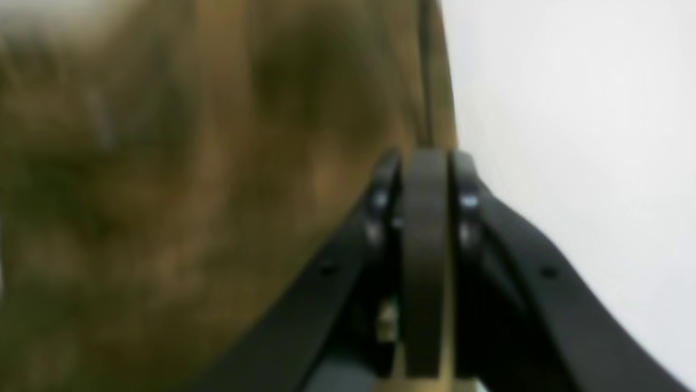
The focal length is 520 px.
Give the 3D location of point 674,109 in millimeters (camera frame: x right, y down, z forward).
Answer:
(116, -31, 172)

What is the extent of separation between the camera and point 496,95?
0.660ft

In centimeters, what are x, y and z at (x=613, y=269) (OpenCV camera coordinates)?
(9.8, 2.7, 17.9)

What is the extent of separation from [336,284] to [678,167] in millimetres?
151

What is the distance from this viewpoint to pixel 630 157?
17.8 centimetres

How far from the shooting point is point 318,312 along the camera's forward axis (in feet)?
0.249

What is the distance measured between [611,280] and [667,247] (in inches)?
0.89

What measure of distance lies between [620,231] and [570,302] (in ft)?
0.422

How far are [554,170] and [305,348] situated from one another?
5.95 inches

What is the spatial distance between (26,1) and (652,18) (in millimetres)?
314

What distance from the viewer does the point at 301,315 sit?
0.076 meters

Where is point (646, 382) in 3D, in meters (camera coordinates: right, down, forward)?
(0.035, 0.022, 0.055)

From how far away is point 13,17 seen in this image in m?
0.321

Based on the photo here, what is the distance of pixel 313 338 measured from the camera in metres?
0.071

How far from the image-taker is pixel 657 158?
17.4 centimetres

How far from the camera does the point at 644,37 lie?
6.99 inches

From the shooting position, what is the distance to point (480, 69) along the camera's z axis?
20.4 cm

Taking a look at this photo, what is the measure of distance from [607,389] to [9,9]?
36.2cm
